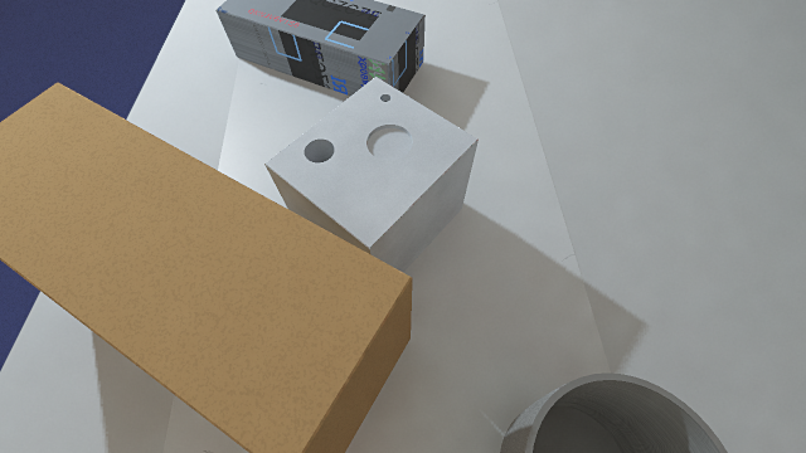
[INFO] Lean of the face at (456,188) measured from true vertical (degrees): 0
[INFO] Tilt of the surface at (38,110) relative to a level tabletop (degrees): 0
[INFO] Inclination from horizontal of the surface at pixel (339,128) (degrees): 0
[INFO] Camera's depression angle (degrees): 62
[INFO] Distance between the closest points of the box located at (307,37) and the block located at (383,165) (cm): 5
